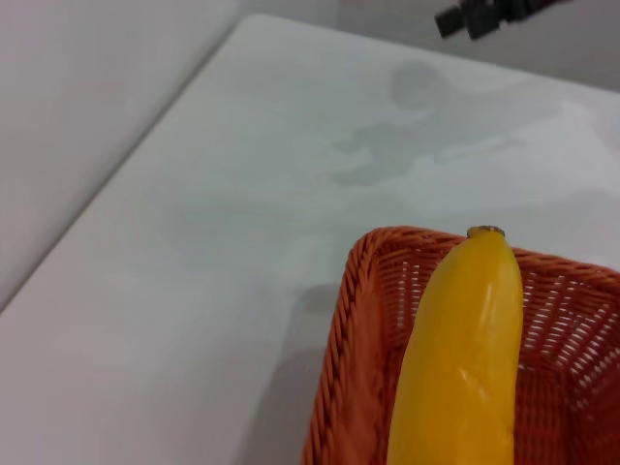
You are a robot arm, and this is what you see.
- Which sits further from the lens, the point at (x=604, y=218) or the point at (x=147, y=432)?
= point at (x=604, y=218)
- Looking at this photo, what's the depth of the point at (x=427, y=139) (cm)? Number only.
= 58.3
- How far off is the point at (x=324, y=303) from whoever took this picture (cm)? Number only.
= 47.0
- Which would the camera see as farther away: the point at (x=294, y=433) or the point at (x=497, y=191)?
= point at (x=497, y=191)
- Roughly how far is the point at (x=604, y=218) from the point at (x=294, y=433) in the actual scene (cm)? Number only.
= 33.7
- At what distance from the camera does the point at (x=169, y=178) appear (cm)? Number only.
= 53.9
